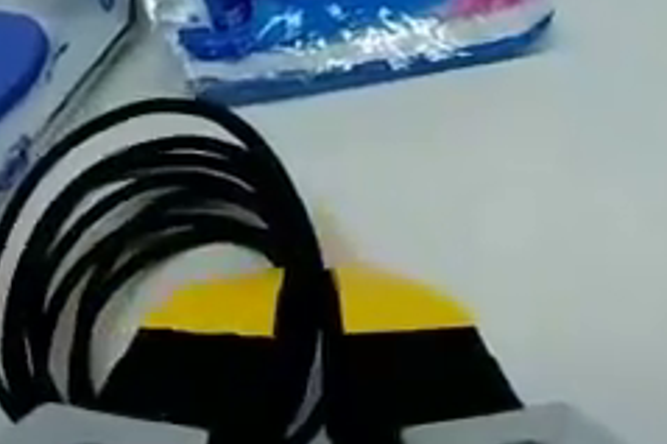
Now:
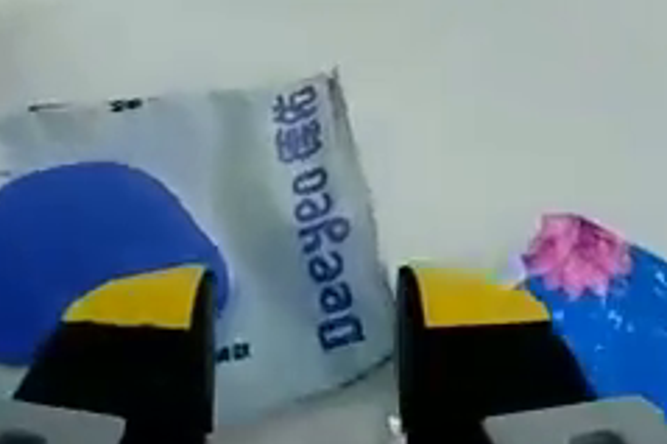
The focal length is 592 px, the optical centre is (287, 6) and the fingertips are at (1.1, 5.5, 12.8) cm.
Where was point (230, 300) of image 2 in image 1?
[49, 35]
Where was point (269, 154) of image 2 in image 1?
out of view
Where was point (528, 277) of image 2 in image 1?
out of view
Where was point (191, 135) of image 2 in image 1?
out of view
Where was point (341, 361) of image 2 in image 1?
[116, 6]
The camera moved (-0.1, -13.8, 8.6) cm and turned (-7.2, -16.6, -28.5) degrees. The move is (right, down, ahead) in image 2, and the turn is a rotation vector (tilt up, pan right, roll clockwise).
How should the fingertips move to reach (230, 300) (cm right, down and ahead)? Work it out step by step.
Match in image 1: (49, 35)
Lens distortion: too large to triangulate
Depth: about 16.0 cm
Right of the camera: about -1.7 cm
Down from the camera: about 8.7 cm
Offset = (right, down, depth) - fingertips = (-1.7, 8.7, 16.0) - (1.1, 5.5, 12.8) = (-2.8, 3.2, 3.2) cm
Between the fingers? no
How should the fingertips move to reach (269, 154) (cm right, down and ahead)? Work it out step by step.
Match in image 1: out of view, so can't triangulate
Depth: about 18.5 cm
Right of the camera = (x - centre x) * depth / focal length = (269 - 287) * 18.5 / 592 = -0.6 cm
Down from the camera = (y - centre y) * depth / focal length = (154 - 6) * 18.5 / 592 = 4.6 cm
Offset = (right, down, depth) - fingertips = (-0.6, 4.6, 18.5) - (1.1, 5.5, 12.8) = (-1.7, -0.9, 5.7) cm
Between the fingers? no
